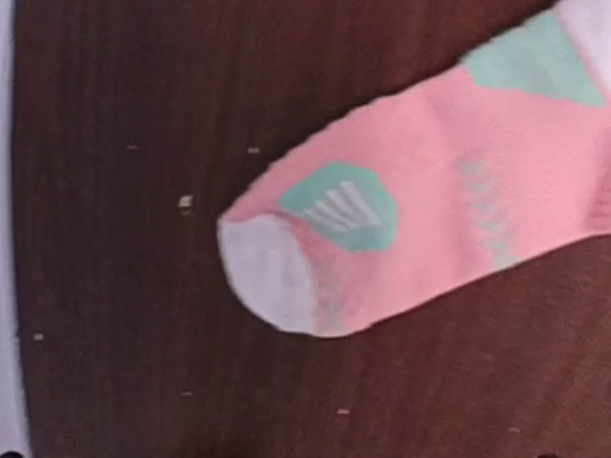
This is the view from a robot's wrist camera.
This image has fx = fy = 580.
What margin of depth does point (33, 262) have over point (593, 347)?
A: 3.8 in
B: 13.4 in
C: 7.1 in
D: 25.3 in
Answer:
C
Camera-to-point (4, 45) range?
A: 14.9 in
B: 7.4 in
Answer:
A
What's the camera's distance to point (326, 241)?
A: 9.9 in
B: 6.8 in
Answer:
A
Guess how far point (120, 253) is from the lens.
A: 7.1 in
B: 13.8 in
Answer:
B
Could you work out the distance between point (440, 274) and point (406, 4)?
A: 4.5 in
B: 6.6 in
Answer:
A
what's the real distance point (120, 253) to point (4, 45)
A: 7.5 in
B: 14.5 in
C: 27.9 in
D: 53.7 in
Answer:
A
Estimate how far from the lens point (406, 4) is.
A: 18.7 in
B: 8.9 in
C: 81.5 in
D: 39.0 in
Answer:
B
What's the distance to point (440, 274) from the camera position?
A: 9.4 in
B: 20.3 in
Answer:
A
